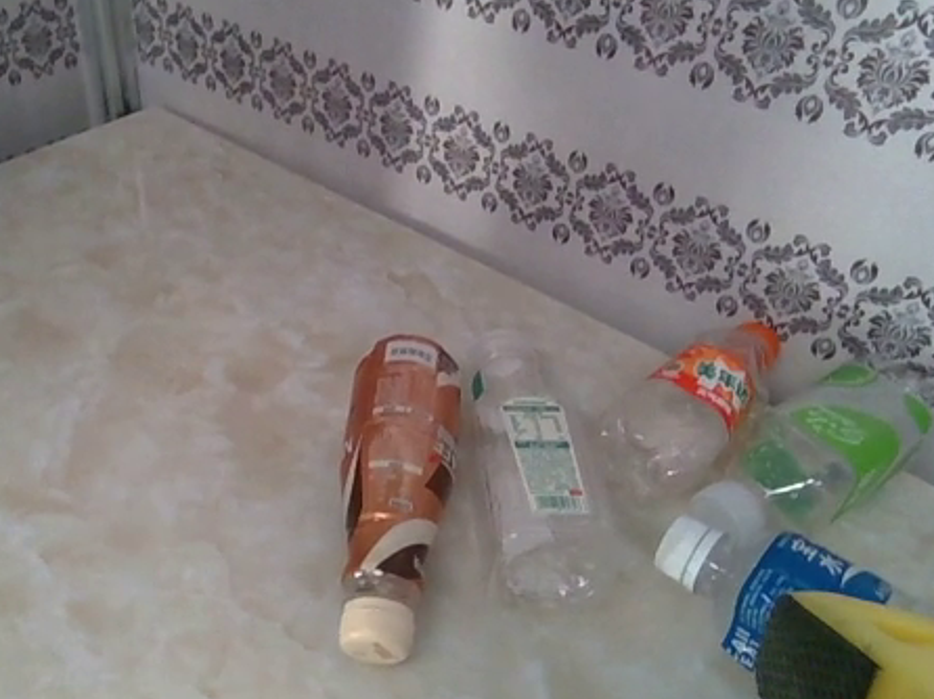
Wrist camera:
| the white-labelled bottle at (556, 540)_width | 5 centimetres. |
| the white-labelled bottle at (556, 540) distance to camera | 36 centimetres. |
